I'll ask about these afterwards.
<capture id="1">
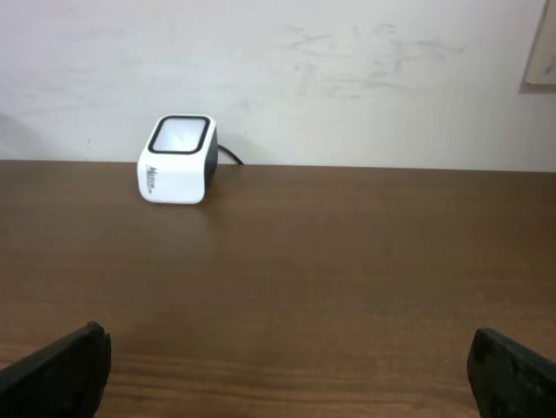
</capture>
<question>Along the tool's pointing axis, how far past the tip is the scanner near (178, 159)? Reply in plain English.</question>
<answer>39.6 cm along the approach axis.</answer>
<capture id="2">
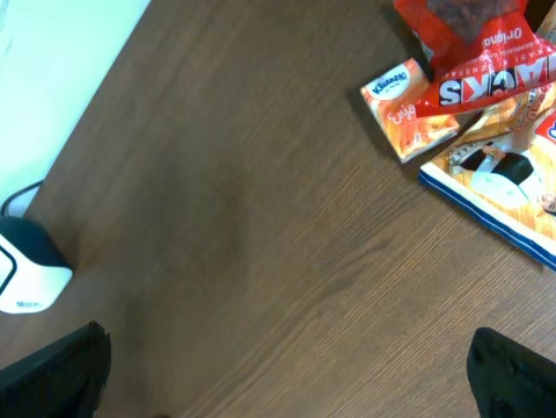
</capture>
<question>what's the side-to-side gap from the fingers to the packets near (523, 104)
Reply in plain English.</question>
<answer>17.8 cm right, roughly.</answer>
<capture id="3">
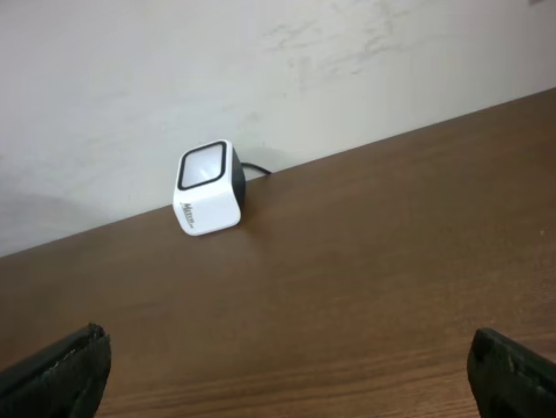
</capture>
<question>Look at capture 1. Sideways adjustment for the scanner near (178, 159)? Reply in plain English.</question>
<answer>14.5 cm left to line up with the scanner near (178, 159).</answer>
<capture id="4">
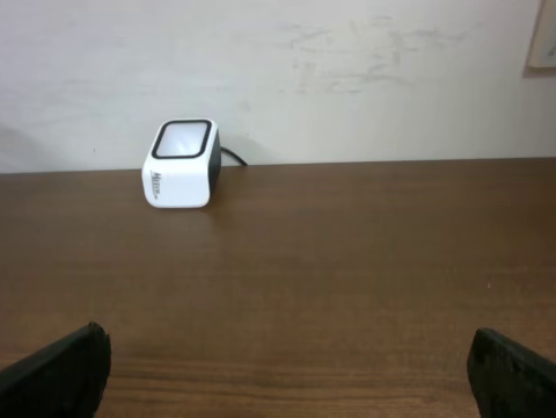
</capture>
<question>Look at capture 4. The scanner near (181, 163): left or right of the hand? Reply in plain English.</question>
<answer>left</answer>
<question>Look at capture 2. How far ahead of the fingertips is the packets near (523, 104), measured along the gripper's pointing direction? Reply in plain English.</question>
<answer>Something like 22.1 cm.</answer>
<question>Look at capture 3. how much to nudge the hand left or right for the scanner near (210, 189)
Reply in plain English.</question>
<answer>My estimate is 10.6 cm left.</answer>
